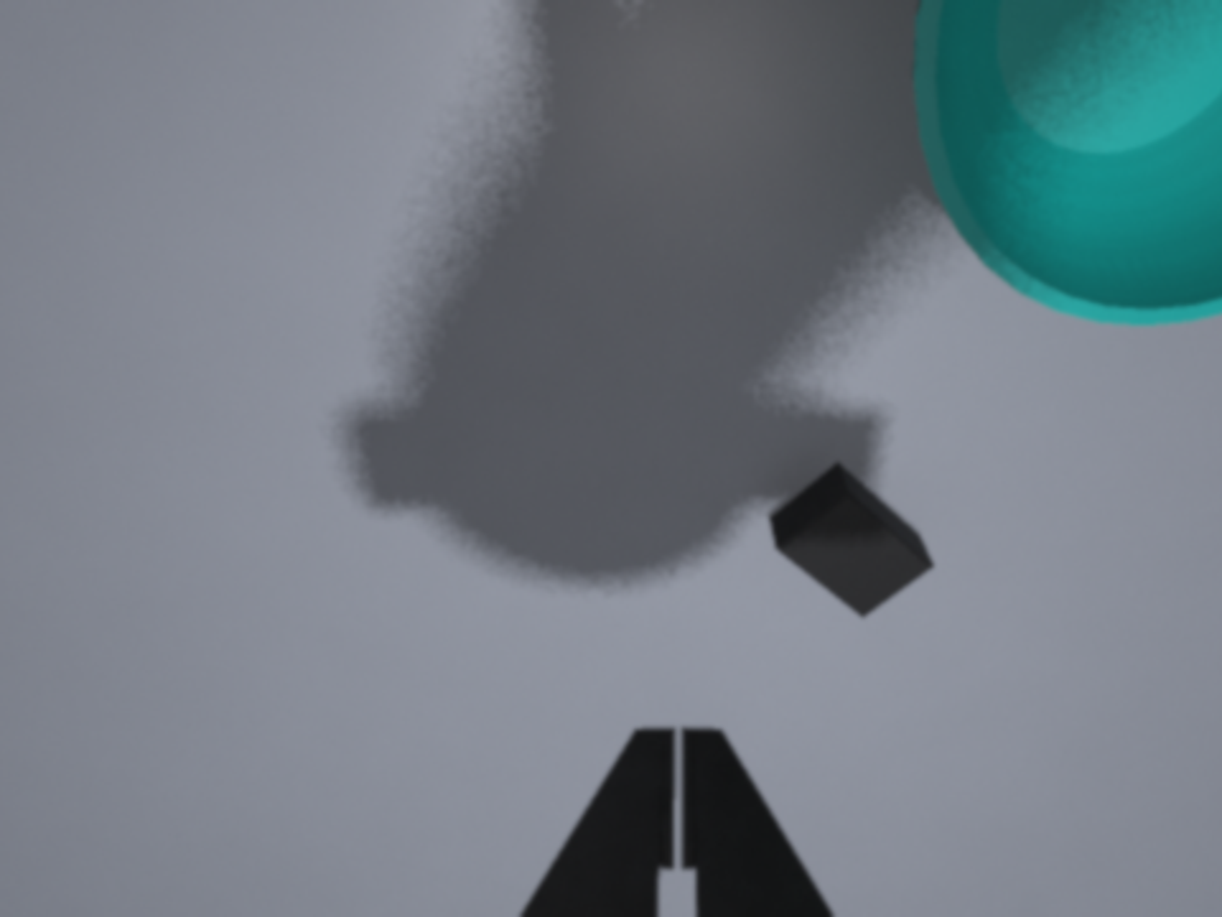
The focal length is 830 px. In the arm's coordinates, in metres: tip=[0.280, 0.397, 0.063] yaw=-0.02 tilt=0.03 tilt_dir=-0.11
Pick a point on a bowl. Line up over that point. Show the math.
Bowl: at (1192, 138)
Spot straight below the gripper: (669, 482)
Gap right in the picture ≈ 0.095 m
Gap up in the picture ≈ 0.078 m
Picture right, in the arm's axes = (cos(yaw), sin(yaw)) = (cos(-0.02), sin(-0.02)) = (1.000, -0.020)
Picture up, in the arm's axes = (-sin(yaw), cos(yaw)) = (0.020, 1.000)
Move = gap right · picture right + gap up · picture up = 0.095 · (1.000, -0.020) + 0.078 · (0.020, 1.000) = (0.097, 0.076) m
Goal = tip + move = (0.280, 0.397) + (0.097, 0.076) = (0.377, 0.473) m
Distance to move = √(0.097² + 0.076²) = 0.123 m
Lined up already (within 0.02 m)? 0.123 ≥ 0.02, so no
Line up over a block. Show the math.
Block: at (849, 541)
Spot straight below the gripper: (669, 482)
Gap right in the picture ≈ 0.040 m
Gap up in the picture ≈ -0.007 m
Picture right, in the arm's axes = (cos(yaw), sin(yaw)) = (cos(-0.02), sin(-0.02)) = (1.000, -0.020)
Picture up, in the arm's axes = (-sin(yaw), cos(yaw)) = (0.020, 1.000)
Move = gap right · picture right + gap up · picture up = 0.040 · (1.000, -0.020) + (-0.007) · (0.020, 1.000) = (0.040, -0.008) m
Goal = tip + move = (0.280, 0.397) + (0.040, -0.008) = (0.320, 0.389) m
Distance to move = √(0.040² + (-0.008)²) = 0.041 m
Lined up already (within 0.02 m)? 0.041 ≥ 0.02, so no
